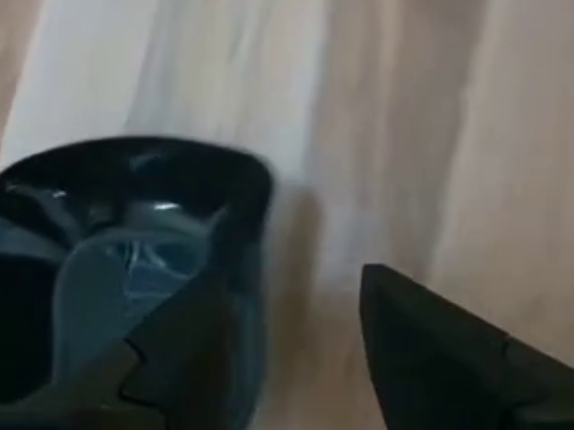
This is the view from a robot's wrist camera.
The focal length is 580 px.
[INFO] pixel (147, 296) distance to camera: 5.2 in.
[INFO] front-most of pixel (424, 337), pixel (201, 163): Pixel (424, 337).
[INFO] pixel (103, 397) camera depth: 2.3 in.
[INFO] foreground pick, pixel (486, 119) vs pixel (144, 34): Pixel (486, 119).
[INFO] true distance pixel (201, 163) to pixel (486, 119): 2.6 in.
